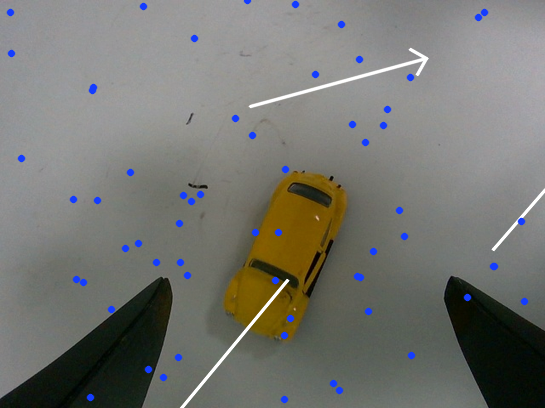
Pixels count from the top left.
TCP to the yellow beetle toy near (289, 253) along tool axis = 6 cm
